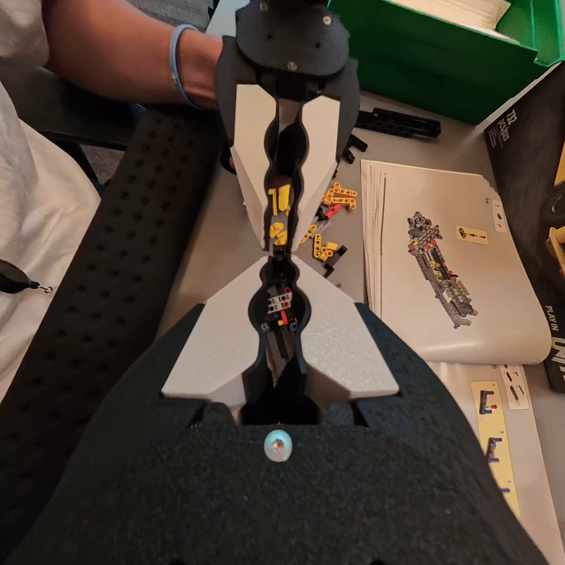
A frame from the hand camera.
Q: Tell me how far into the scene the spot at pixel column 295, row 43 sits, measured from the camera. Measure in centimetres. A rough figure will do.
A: 15 centimetres.
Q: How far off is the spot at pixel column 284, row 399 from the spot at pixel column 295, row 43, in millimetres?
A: 287 millimetres.
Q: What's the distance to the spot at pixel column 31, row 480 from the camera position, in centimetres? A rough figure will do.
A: 19 centimetres.
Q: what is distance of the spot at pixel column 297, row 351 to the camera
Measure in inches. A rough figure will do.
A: 3 inches.
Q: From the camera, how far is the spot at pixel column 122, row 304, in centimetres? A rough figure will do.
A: 23 centimetres.
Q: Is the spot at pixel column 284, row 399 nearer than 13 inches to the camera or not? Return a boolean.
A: True
